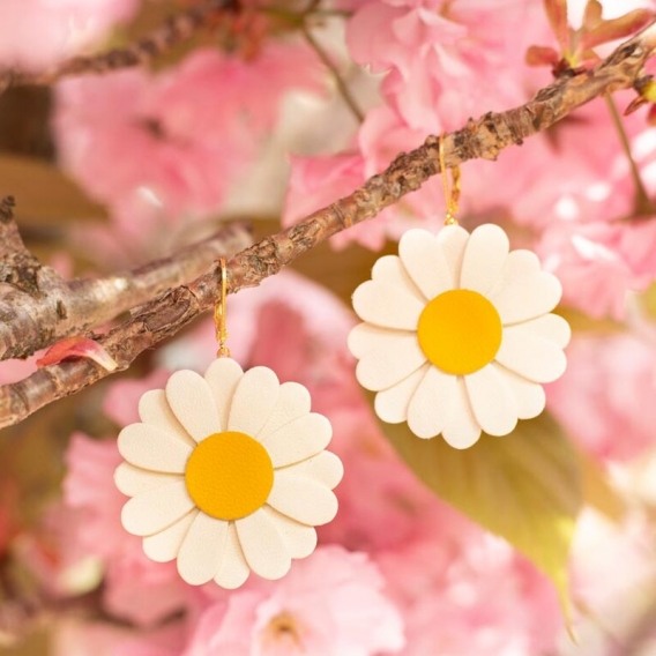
Prompt: the white flower petal at 153,448 how wide
Give it in millimetres.
Response: 8 mm

Prompt: the green leaf at 508,487 how wide
Give it in millimetres.
Response: 33 mm

Prompt: the yellow flower center at 229,475 how wide
Give it in millimetres.
Response: 17 mm

Prompt: the white daisy earring at 228,471 how wide
Give it in millimetres.
Response: 43 mm

Prompt: What distance separates the white daisy earring at 228,471 from the camera? Give it in millimetres.
Response: 244 mm

Prompt: Along the viewing direction, how far away is the green leaf at 508,487? Give it in millimetres.
Response: 321 mm

